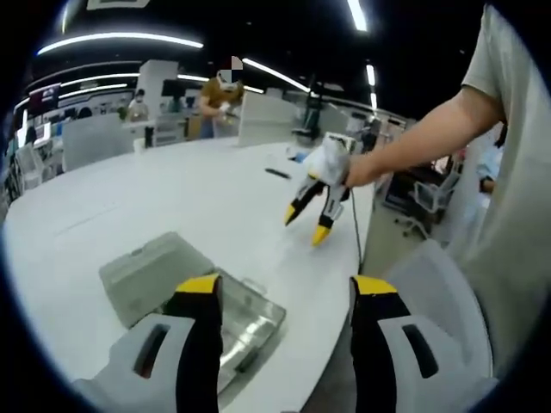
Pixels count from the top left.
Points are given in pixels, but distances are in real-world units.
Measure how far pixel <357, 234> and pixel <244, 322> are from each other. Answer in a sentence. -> The vector from pixel <357, 234> to pixel <244, 322> has a length of 14 in.
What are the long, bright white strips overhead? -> Ceiling lights
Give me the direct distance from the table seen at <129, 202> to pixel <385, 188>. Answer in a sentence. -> The direct distance between the table seen at <129, 202> and pixel <385, 188> works out to 130 in.
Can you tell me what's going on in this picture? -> A wide-angle view from a gripper shows a white table with a plastic box on it, while a person's arm holds another yellow-tipped gripper over the table in an office-like room.
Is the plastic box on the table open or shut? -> The plastic box is open, with its lid folded back.
